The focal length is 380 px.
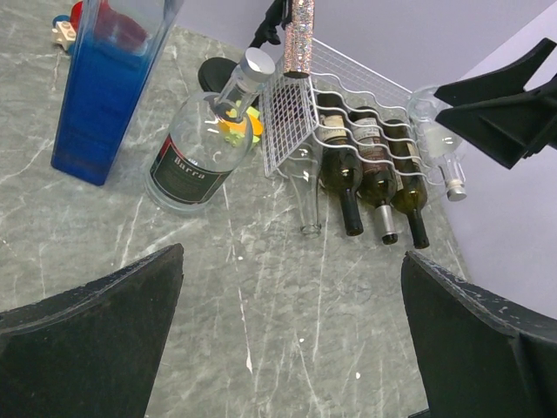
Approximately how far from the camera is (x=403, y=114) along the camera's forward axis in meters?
0.822

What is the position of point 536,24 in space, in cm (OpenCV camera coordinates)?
(58.5, -41.8, 80.4)

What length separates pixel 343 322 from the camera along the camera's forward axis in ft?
1.888

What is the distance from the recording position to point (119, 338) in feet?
0.331

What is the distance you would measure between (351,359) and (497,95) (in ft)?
1.328

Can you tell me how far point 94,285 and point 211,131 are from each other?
1.072 ft

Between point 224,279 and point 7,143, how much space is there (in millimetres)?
293

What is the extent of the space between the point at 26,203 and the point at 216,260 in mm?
222

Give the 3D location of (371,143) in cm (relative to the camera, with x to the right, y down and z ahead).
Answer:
(18.0, -12.7, 71.7)

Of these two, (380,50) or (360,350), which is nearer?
(360,350)

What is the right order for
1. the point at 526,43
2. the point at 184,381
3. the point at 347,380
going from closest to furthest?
1. the point at 184,381
2. the point at 347,380
3. the point at 526,43

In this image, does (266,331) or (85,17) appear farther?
(266,331)

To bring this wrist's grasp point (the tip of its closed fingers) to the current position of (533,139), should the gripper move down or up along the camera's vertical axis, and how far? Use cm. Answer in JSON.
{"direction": "up", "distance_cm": 8.0}

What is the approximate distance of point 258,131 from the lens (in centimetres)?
62.8

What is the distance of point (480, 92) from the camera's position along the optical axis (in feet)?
1.294

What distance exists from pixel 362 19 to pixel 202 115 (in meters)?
0.506

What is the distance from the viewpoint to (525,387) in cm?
6.4

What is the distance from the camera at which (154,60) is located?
1.079 ft

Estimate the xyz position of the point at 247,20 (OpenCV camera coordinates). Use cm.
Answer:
(-5.7, -35.5, 71.4)

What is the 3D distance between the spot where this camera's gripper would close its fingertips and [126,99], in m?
0.286

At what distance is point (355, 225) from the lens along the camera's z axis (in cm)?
61.8

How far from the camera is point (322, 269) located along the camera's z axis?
60.4 centimetres

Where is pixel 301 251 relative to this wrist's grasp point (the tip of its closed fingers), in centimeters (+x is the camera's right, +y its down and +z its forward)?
(3.2, 4.9, 44.9)

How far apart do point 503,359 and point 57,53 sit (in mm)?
626

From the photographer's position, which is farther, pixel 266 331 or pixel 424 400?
pixel 424 400

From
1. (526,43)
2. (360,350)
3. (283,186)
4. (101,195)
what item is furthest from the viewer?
(526,43)

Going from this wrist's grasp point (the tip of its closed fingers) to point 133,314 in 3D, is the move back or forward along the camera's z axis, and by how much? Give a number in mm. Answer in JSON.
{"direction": "back", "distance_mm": 40}
